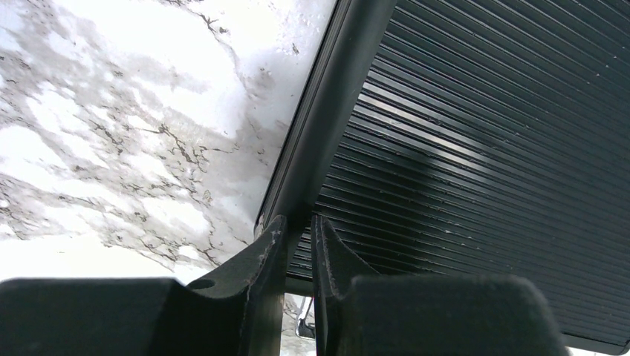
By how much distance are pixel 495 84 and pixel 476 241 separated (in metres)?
0.085

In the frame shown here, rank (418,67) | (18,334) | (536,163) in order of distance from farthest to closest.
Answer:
(536,163), (418,67), (18,334)

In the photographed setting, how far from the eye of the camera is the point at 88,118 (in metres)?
0.179

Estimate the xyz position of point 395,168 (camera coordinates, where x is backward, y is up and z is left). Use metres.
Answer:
(-0.158, 0.006, -0.038)

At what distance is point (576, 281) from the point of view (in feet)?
0.678

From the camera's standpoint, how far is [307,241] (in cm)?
16.1

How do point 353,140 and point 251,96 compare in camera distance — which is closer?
point 353,140

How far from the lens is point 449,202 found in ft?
0.556

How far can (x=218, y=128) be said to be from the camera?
0.635ft

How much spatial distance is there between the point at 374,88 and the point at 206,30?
0.099 meters

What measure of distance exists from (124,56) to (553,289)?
0.293 m

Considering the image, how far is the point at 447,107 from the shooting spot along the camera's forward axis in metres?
0.154

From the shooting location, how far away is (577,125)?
0.172m

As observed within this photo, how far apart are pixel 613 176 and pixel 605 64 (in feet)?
0.224

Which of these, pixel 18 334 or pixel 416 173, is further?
pixel 416 173

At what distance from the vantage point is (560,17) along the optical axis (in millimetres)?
154

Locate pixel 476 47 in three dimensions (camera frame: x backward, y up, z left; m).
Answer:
(-0.148, 0.062, -0.074)
